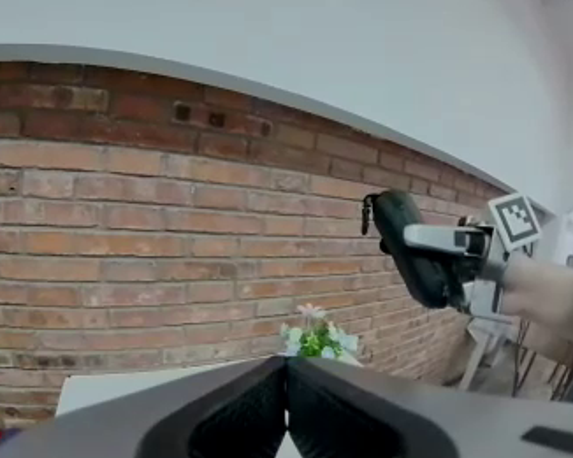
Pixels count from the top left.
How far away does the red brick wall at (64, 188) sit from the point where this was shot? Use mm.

436 millimeters

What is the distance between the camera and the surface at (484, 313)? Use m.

0.275 meters

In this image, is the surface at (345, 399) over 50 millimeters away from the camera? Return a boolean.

True

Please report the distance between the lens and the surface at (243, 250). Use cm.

65.4 centimeters

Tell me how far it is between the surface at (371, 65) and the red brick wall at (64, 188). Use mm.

725 millimeters

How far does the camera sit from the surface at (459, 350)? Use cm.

156.3 centimeters

